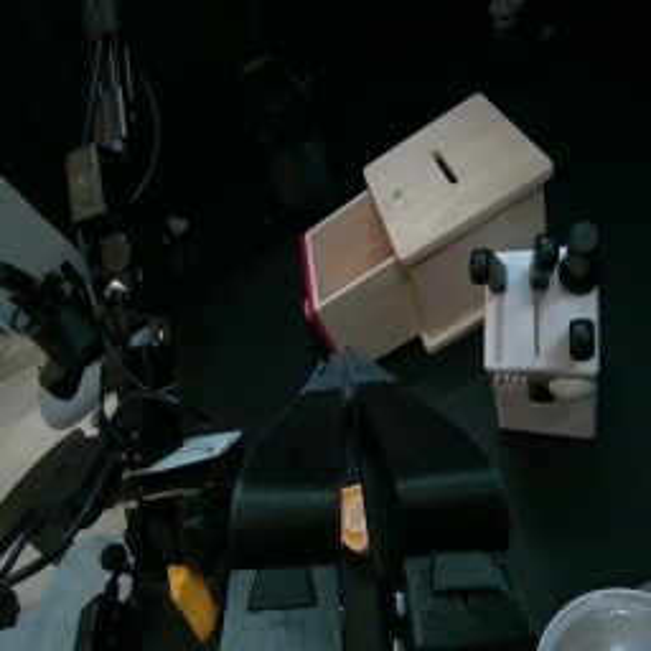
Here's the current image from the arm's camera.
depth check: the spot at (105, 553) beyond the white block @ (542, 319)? Yes.
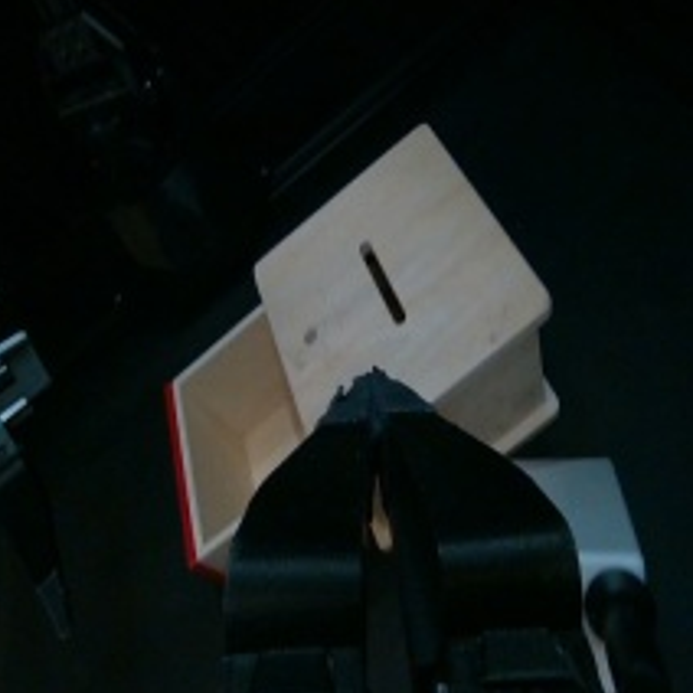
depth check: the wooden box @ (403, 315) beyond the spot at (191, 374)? No.
